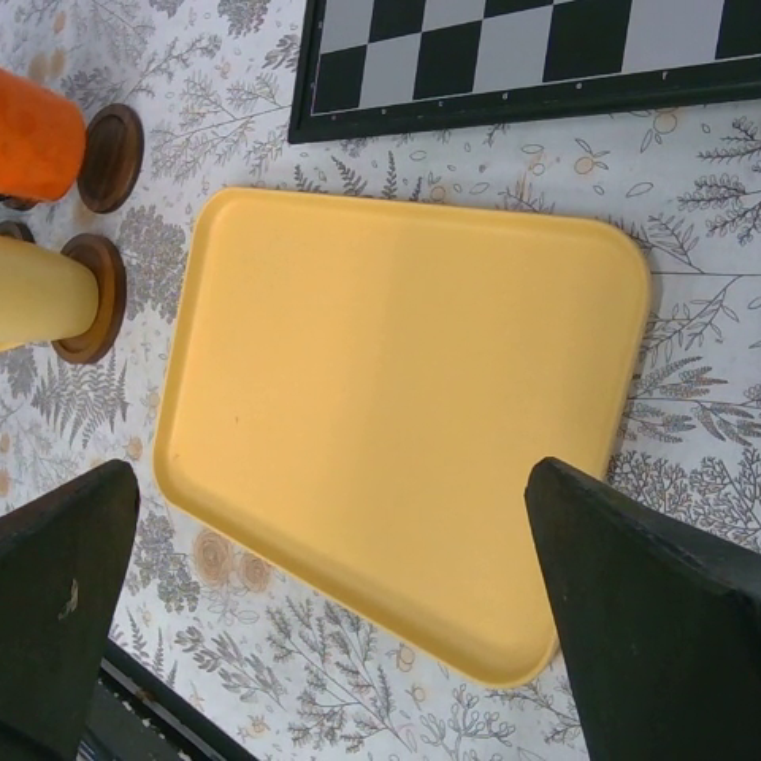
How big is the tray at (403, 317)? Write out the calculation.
Physical span ≈ 22.5 cm
Opposite edges: (341, 604), (437, 205)
Apparent span = √((437 − 341)² + (604 − 205)²) = 410 px
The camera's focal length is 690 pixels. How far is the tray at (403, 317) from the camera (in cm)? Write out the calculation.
Depth = focal length × physical span ÷ apparent span = 690 × 22.5 ÷ 410 = 37.9 cm
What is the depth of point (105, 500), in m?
0.128
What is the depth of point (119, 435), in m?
0.545
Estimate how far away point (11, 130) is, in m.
0.474
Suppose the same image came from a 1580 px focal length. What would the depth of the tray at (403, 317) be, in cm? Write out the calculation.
Depth = focal length × physical span ÷ apparent span = 1580 × 22.5 ÷ 410 = 86.7 cm
